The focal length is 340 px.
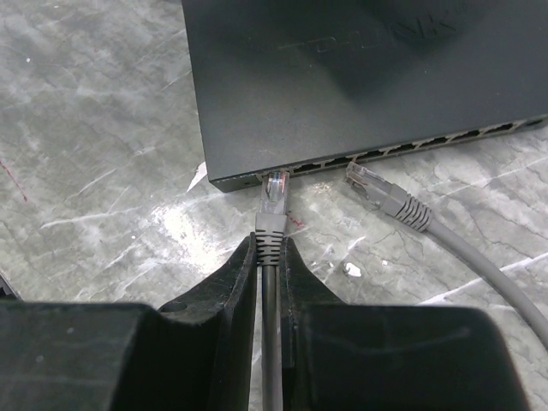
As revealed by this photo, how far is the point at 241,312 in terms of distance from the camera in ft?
0.231

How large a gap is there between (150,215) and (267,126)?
0.077 metres

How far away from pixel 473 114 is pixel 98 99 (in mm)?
187

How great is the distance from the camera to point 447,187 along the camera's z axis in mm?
160

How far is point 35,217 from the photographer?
0.177 m

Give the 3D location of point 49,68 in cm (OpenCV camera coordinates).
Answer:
(-13.2, -7.8, 19.0)

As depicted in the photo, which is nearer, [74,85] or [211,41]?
[211,41]

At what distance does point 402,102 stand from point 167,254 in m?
0.130

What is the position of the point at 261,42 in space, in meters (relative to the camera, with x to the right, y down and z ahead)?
(-0.009, -0.073, 0.153)

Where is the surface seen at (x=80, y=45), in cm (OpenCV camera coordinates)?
(-11.4, -9.0, 19.1)

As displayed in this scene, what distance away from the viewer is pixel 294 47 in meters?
0.151

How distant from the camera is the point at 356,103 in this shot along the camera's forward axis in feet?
0.474

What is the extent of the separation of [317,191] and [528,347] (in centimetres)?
11.6

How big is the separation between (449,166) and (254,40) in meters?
0.109

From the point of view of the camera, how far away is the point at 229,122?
14.8cm

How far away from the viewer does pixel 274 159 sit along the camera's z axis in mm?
144

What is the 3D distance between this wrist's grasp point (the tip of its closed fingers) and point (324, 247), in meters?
0.029

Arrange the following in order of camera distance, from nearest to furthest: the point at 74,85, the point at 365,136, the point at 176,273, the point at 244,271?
the point at 244,271 < the point at 365,136 < the point at 176,273 < the point at 74,85

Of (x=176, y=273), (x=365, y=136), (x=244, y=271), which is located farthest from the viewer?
(x=176, y=273)

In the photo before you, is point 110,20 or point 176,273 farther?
point 110,20

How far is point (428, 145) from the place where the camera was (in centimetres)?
15.6

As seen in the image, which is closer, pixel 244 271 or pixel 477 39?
pixel 244 271

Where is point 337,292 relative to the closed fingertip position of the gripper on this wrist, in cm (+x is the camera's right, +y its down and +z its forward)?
(3.2, 2.3, 0.8)

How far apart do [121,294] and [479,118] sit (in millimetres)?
183

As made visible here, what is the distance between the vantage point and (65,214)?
0.176 metres

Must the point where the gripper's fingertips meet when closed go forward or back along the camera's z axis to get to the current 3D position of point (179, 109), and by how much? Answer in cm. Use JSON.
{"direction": "forward", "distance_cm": 3.0}

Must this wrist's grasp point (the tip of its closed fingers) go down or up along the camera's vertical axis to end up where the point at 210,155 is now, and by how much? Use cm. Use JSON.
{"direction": "up", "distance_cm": 4.0}
